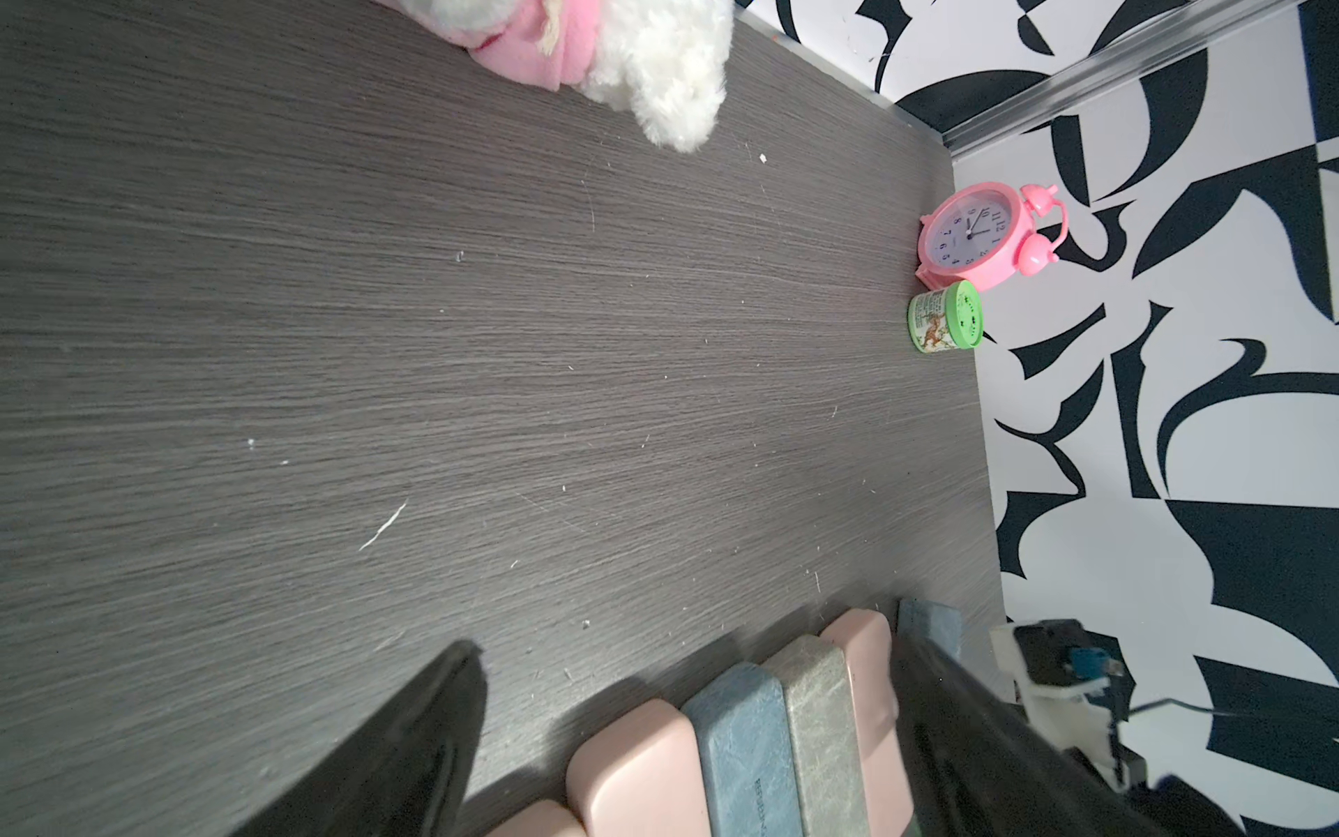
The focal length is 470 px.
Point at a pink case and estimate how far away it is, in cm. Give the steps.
Location: (634, 771)
Edge pixels: (567, 785), (700, 765)
Apparent size = √((700 − 567)² + (785 − 765)²) = 134 px
Physical size ≈ 7.3 cm
Depth = focal length × physical size / apparent size = 470 × 7.3 / 134 = 25.6 cm
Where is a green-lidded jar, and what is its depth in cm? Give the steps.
Location: (946, 321)
Edge pixels: (908, 324), (981, 312)
Apparent size = √((981 − 908)² + (324 − 312)²) = 74 px
Physical size ≈ 7.9 cm
Depth = focal length × physical size / apparent size = 470 × 7.9 / 74 = 50.2 cm
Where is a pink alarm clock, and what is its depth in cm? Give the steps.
Location: (983, 242)
Edge pixels: (990, 287), (995, 182)
Apparent size = √((995 − 990)² + (287 − 182)²) = 105 px
Physical size ≈ 10.9 cm
Depth = focal length × physical size / apparent size = 470 × 10.9 / 105 = 48.8 cm
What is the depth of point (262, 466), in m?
0.182
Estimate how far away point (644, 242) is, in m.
0.307
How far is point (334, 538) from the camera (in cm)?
19.4
